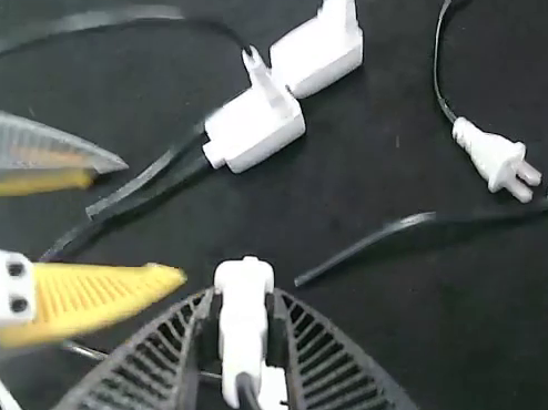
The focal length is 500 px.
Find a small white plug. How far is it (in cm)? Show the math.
Location: (496, 156)
Edge pixels: (486, 178), (503, 138)
Apparent size = sqrt((503 - 486)**2 + (178 - 138)**2) = 43 px
Actual size ~ 2.2 cm
Distance from the camera = focal length * actual size / apparent size = 500 * 2.2 / 43 = 25.6 cm
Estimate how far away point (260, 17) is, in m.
0.32
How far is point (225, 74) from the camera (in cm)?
29.9
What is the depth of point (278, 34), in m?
0.31
